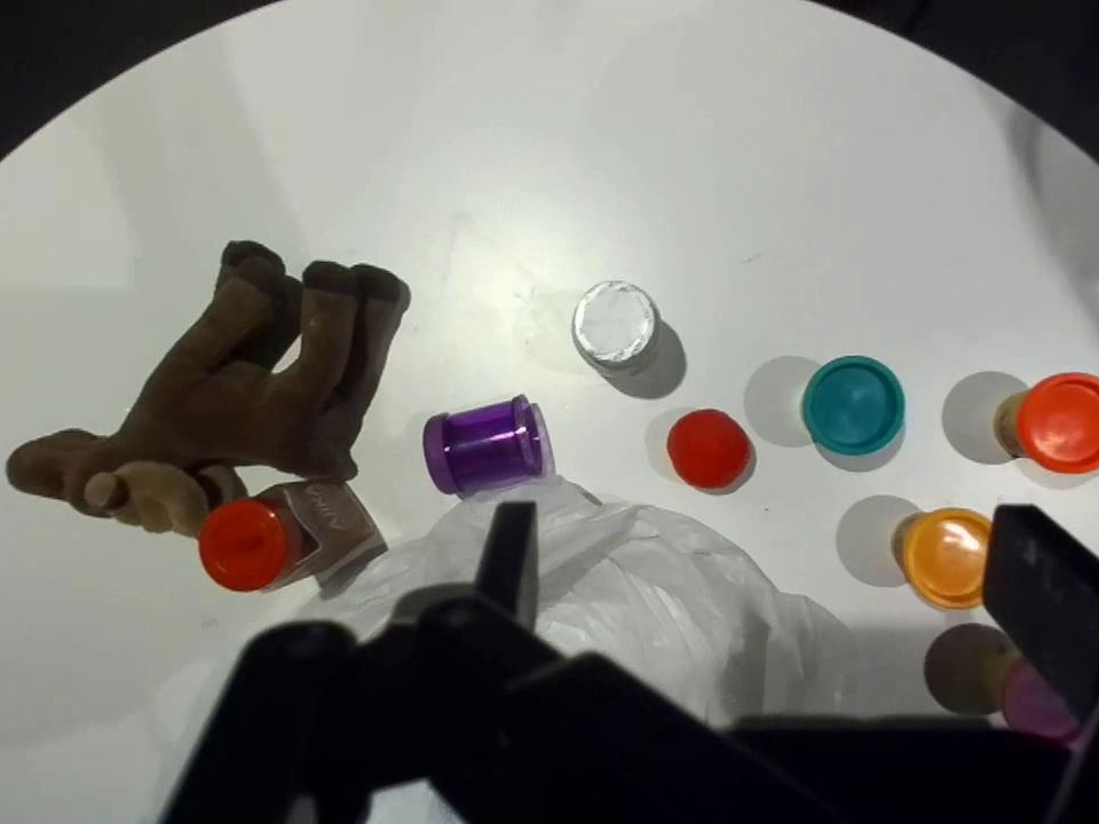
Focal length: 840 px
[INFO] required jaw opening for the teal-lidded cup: 5 centimetres
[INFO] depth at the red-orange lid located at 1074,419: 43 centimetres
